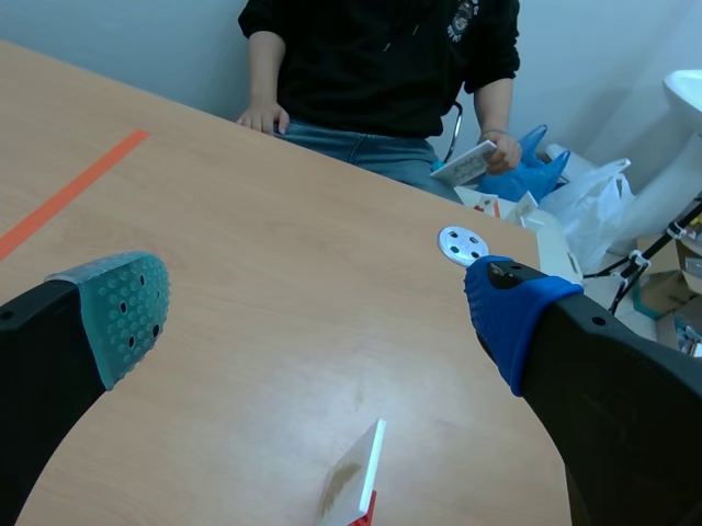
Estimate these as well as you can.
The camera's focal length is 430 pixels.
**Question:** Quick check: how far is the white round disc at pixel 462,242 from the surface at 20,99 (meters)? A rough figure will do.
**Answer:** About 0.61 m, straight-line.

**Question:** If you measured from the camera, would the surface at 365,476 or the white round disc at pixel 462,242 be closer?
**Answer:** The surface at 365,476, by the look of it.

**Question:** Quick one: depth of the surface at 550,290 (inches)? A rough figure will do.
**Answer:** Somewhere near 4 in.

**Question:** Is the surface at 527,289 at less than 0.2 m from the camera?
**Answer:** Yes.

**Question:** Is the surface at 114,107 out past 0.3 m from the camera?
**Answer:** Yes.

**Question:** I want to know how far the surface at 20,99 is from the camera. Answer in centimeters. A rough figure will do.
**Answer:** 55 cm or so.

